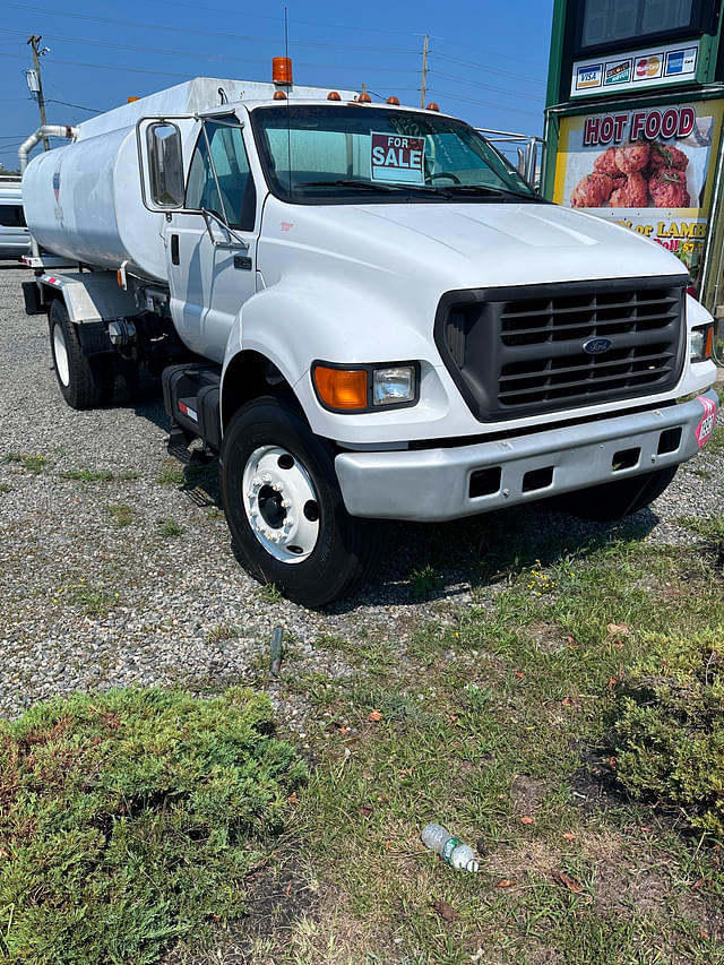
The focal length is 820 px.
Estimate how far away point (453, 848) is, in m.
2.629
